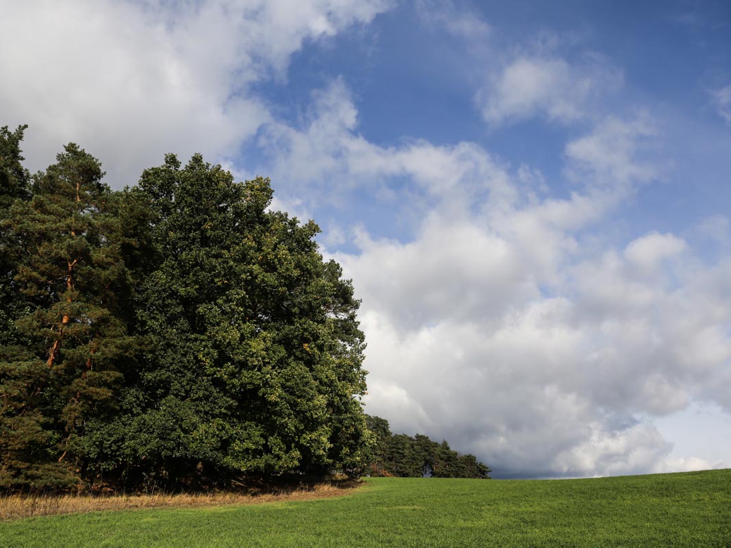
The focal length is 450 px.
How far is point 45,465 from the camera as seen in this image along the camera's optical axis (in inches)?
1101

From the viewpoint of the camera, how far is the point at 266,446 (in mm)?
33845

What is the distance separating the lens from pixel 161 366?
33.1 m

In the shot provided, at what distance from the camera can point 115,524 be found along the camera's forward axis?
870 inches

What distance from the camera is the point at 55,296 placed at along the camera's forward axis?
33.2m

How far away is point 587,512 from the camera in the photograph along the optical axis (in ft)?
78.4

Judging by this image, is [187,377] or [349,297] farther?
[349,297]

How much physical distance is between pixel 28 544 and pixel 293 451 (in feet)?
57.2

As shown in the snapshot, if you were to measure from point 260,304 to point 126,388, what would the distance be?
11028mm

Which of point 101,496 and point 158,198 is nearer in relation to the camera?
point 101,496

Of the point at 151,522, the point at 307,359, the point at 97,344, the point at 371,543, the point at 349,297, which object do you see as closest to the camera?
the point at 371,543

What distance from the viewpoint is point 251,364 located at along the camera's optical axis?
3179cm

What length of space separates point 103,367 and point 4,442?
6692mm

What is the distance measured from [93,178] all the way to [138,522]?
2499cm

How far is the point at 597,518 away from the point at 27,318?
3432 centimetres

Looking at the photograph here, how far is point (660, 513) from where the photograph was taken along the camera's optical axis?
22.1m

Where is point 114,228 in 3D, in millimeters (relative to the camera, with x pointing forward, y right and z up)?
(31796, -17593, 3186)

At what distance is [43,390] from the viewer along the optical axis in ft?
98.0

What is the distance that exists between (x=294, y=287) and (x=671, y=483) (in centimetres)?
3126

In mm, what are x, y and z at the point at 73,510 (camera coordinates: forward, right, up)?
(25312, -16264, -13206)

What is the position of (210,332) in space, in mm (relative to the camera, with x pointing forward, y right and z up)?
(32801, -11276, -4281)

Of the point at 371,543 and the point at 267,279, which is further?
the point at 267,279

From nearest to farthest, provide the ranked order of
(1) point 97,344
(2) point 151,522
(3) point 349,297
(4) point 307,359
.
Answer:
(2) point 151,522
(1) point 97,344
(4) point 307,359
(3) point 349,297
